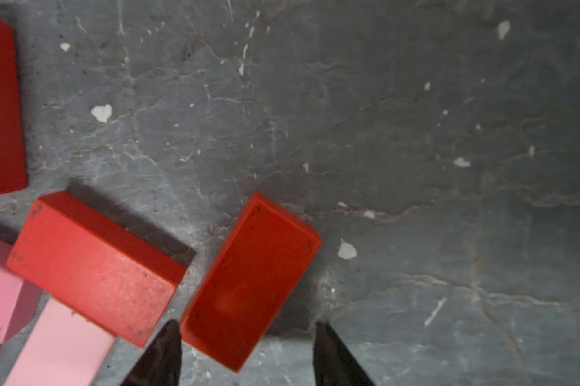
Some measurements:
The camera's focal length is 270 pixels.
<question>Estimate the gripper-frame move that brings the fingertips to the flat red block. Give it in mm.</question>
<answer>Left 0 mm, up 11 mm, forward 13 mm.</answer>
